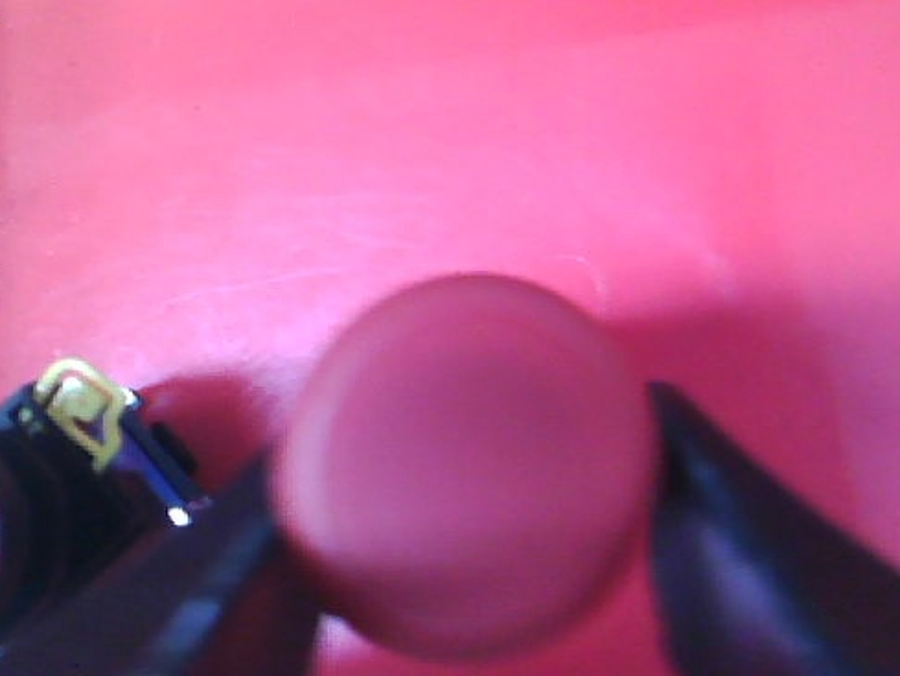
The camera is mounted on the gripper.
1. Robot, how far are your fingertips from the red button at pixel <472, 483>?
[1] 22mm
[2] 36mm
2
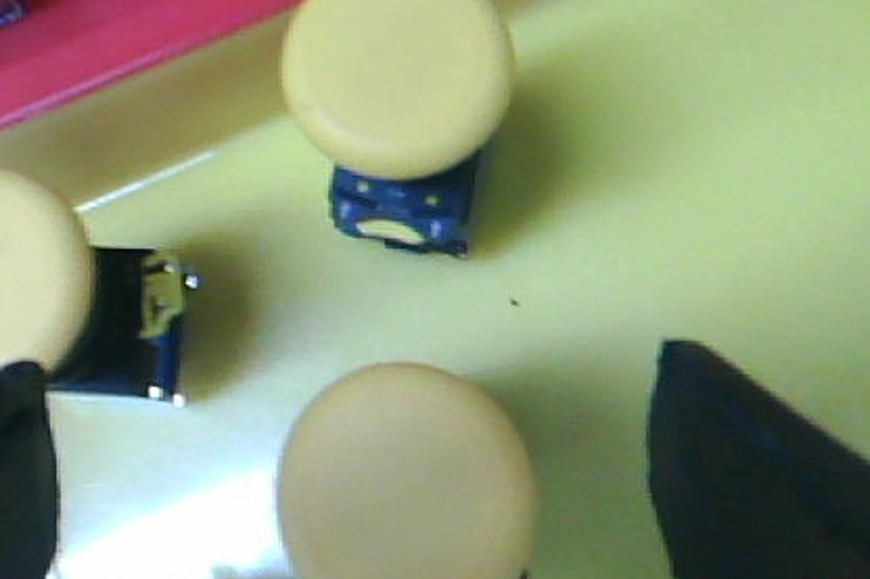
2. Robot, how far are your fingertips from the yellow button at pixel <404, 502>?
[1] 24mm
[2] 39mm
2
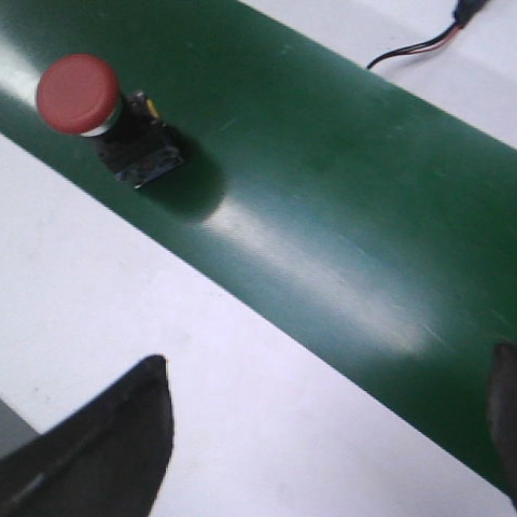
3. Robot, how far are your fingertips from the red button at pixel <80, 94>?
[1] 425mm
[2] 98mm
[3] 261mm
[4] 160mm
4
